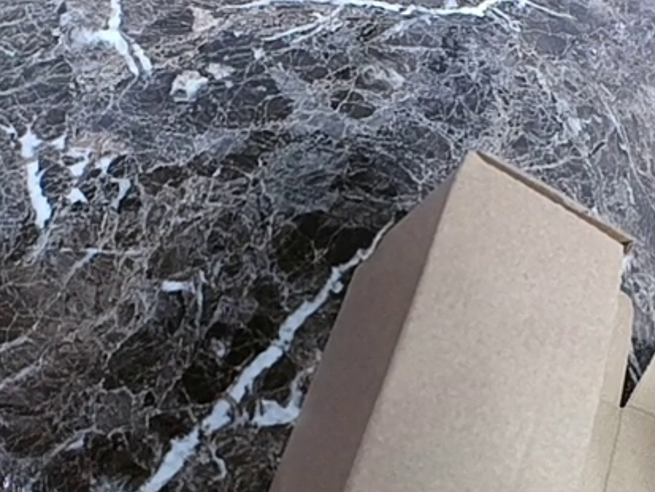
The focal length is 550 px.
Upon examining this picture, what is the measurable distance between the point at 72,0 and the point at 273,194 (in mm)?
127

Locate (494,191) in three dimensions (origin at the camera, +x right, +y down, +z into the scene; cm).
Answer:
(3.7, -1.3, 11.8)

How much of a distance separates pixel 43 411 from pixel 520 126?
9.62 inches

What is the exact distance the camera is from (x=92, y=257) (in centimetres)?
17.5

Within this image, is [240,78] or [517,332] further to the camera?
[240,78]

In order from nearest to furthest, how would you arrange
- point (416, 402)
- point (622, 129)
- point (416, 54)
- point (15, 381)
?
point (416, 402) → point (15, 381) → point (416, 54) → point (622, 129)

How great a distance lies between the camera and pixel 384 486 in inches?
3.53

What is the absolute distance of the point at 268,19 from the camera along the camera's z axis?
0.759 feet

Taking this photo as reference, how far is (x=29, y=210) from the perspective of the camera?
173 mm

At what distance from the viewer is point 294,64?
227 millimetres

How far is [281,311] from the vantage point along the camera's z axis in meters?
0.19

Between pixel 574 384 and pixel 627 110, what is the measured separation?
0.26 metres

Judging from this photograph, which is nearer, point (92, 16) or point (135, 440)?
point (135, 440)

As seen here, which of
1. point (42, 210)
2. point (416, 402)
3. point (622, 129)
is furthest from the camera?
point (622, 129)

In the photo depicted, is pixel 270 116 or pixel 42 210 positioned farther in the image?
pixel 270 116

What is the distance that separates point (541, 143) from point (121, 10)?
0.21m

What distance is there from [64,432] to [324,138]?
14.7 centimetres

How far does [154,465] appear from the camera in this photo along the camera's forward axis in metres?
0.16

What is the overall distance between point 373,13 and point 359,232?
11.8 centimetres

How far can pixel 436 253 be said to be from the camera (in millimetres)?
109

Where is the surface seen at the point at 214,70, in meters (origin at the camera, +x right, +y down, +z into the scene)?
(-0.047, -0.072, 0.214)

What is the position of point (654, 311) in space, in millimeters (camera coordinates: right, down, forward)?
(172, 33, 251)

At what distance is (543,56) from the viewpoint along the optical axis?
0.940 ft
